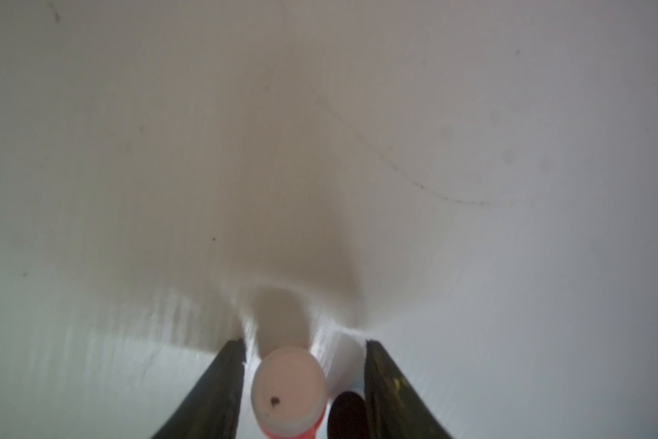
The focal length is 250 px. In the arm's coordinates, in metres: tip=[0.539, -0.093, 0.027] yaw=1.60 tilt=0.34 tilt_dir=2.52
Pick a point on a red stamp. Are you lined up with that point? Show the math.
Red stamp: at (288, 394)
Where the gripper would land: (303, 354)
Gap right in the picture ~ -0.007 m
Gap up in the picture ~ -0.005 m
Picture right, in the arm's axes = (cos(yaw), sin(yaw)) = (cos(1.60), sin(1.60)) = (-0.029, 1.000)
Picture up, in the arm's axes = (-sin(yaw), cos(yaw)) = (-1.000, -0.029)
Move = gap right * picture right + gap up * picture up = -0.007 * (-0.029, 1.000) + (-0.005) * (-1.000, -0.029) = (0.005, -0.007) m
Goal = tip + move = (0.539, -0.093) + (0.005, -0.007) = (0.544, -0.100) m
Distance to move = sqrt(0.005**2 + (-0.007)**2) = 0.009 m
Lined up (within 0.02 m)? 0.009 < 0.02, so yes
